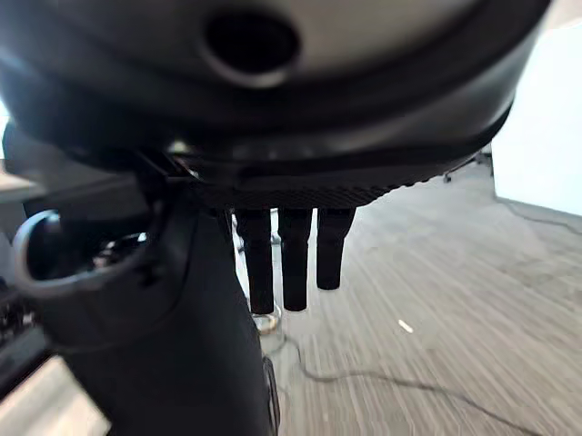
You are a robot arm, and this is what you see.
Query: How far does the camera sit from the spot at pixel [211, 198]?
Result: approx. 7.0 centimetres
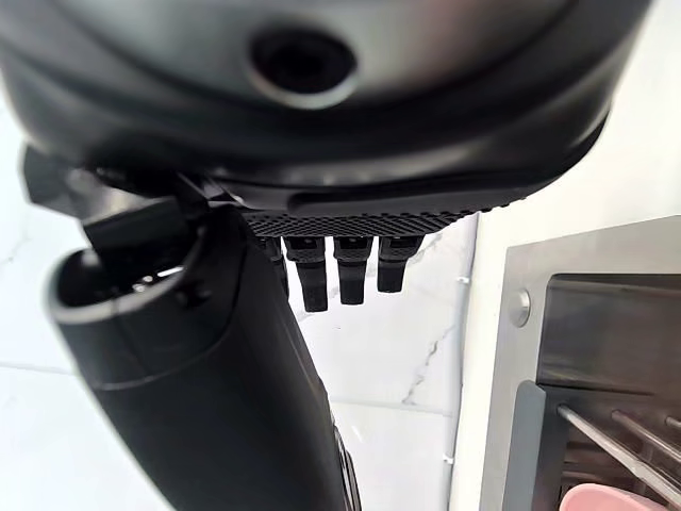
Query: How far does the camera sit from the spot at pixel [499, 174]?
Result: approx. 5.9 centimetres
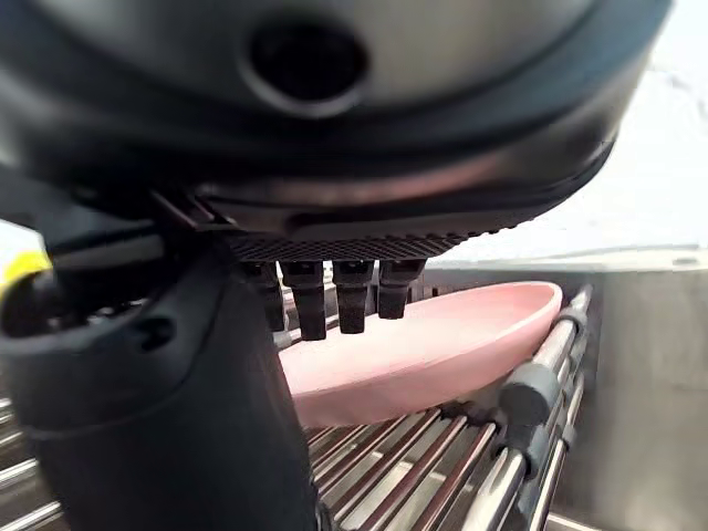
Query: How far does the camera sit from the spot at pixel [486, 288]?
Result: approx. 31.4 centimetres
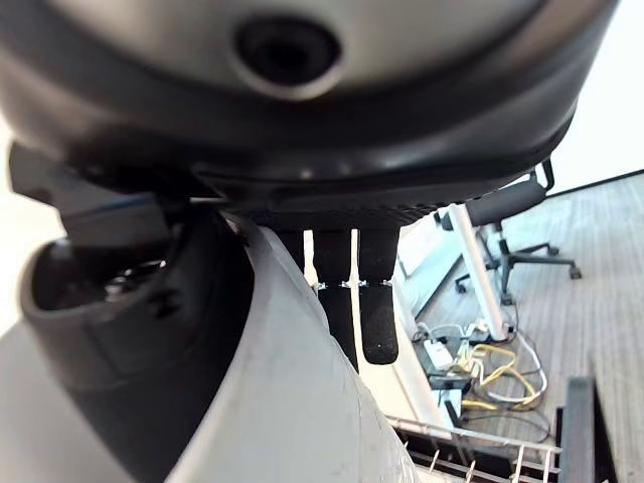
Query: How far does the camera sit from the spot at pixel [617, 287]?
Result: approx. 119.4 centimetres
